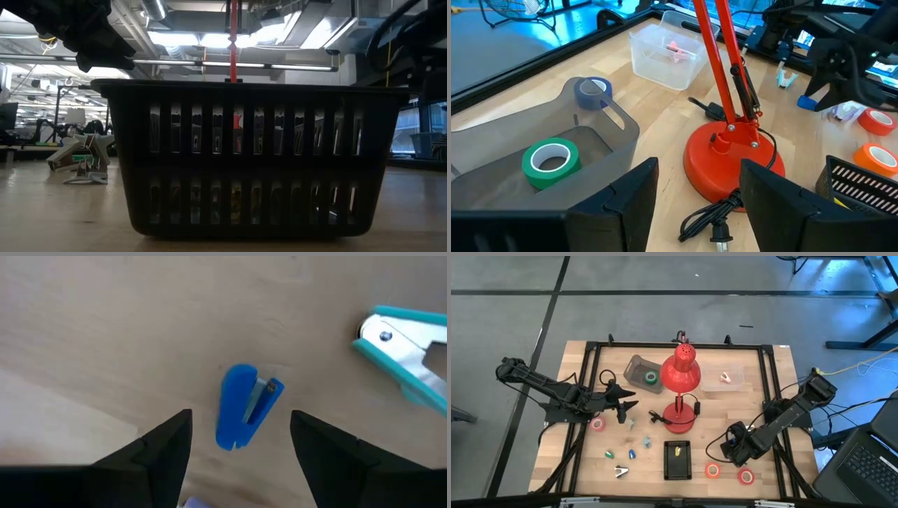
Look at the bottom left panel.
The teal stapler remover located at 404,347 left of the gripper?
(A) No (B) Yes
(A) No

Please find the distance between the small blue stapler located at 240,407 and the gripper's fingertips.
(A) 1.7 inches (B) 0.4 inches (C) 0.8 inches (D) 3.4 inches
(B) 0.4 inches

